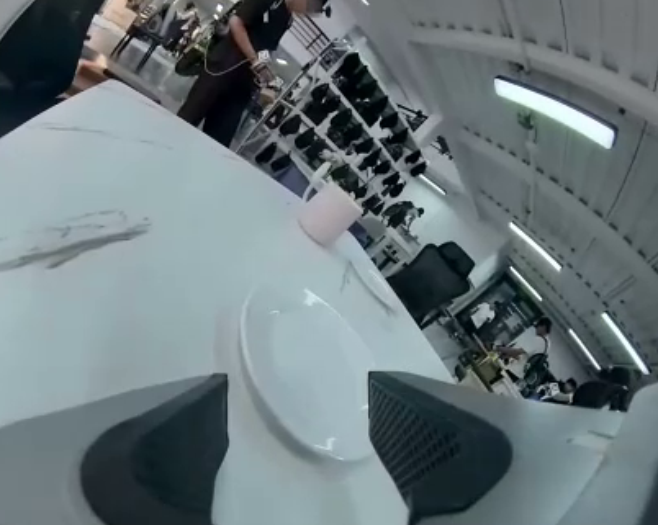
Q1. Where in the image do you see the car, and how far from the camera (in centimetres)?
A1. I can't find the car in this picture.

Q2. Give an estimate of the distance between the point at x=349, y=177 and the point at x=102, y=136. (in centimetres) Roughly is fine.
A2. About 309cm apart.

